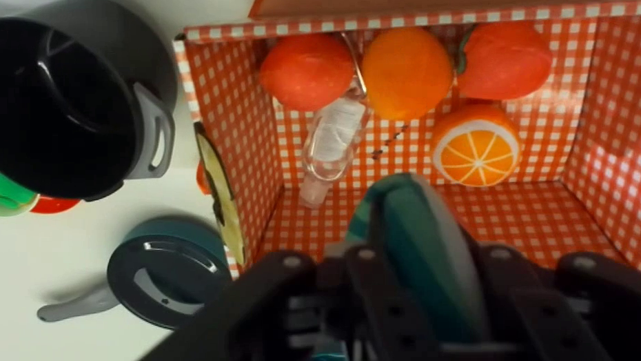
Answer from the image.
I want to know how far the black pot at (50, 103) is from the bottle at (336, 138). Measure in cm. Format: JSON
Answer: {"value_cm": 20.6}
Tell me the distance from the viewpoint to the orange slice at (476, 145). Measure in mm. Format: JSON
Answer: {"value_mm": 318}
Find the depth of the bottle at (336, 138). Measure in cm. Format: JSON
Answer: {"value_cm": 35.6}
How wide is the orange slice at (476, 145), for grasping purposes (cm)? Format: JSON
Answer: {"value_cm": 5.3}
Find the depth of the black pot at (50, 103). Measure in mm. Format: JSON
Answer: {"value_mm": 363}
